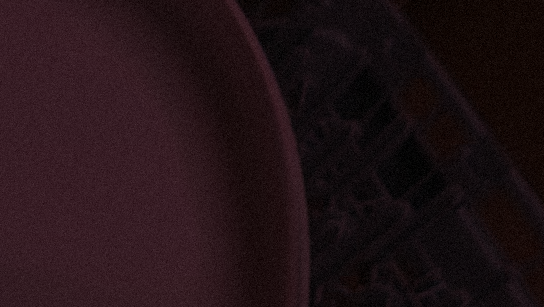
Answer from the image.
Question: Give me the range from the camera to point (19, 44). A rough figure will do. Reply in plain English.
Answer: 159 mm or so.

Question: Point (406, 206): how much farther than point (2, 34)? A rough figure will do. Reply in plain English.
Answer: Something like 256 mm.

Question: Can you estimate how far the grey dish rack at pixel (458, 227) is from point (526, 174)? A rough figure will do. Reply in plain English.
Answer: Just about 210 mm.

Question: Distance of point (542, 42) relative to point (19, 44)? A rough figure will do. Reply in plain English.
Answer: Approximately 514 mm.

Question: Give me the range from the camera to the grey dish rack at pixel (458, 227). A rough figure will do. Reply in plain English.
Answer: Roughly 412 mm.

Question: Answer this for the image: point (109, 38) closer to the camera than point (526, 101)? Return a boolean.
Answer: true

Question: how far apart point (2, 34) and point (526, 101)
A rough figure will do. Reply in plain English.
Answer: They're about 517 mm apart.

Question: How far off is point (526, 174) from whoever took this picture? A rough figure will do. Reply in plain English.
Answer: Close to 589 mm.

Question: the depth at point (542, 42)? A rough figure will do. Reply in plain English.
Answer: 576 mm, roughly.

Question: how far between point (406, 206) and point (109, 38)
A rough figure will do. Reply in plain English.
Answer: It comes to 291 mm.

